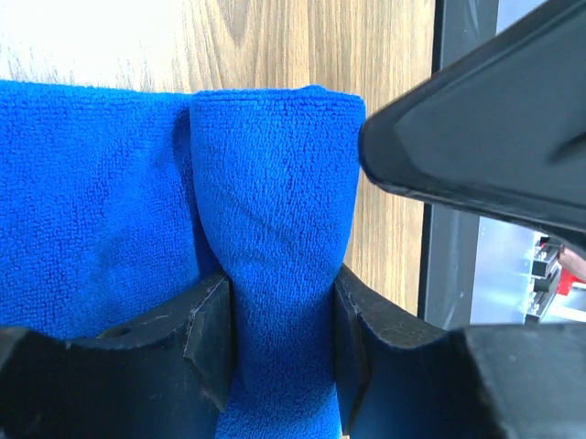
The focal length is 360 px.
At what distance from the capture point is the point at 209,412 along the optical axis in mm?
97

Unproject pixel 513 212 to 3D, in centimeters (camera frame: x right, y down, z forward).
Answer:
(4.1, -0.2, 6.7)

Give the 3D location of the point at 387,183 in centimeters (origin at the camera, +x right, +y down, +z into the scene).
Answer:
(1.9, -0.8, 7.2)

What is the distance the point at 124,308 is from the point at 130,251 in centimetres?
1.8

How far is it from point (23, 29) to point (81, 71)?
0.048ft

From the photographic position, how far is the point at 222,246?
112 millimetres

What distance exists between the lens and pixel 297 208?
105mm

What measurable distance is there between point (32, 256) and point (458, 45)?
0.325m

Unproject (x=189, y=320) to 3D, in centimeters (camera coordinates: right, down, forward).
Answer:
(-2.5, 2.2, 8.3)

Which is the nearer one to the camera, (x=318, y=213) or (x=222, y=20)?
(x=318, y=213)

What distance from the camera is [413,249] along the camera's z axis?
0.944ft

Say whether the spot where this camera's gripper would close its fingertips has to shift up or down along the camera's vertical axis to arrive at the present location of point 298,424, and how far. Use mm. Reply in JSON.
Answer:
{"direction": "down", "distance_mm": 53}

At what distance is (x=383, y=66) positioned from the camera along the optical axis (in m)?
0.217

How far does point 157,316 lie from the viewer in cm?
8.6

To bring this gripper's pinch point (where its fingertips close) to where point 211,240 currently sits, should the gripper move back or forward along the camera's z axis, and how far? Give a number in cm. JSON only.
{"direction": "back", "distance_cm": 3.4}

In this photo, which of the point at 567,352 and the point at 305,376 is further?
the point at 305,376

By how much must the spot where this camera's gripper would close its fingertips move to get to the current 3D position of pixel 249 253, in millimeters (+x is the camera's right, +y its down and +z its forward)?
(-8, -7, -40)

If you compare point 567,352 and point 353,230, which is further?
point 353,230

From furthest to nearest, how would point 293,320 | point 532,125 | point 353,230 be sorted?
point 353,230 > point 293,320 > point 532,125

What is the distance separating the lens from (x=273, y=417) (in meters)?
0.123

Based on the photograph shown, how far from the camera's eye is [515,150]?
0.210 feet

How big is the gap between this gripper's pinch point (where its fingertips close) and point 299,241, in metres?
0.043

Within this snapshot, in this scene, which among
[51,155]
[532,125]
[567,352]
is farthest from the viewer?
[51,155]

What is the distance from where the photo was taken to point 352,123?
103 millimetres

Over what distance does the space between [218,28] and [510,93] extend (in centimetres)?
10.6

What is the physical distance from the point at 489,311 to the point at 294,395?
1.557 ft

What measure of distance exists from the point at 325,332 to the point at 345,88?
0.437 ft
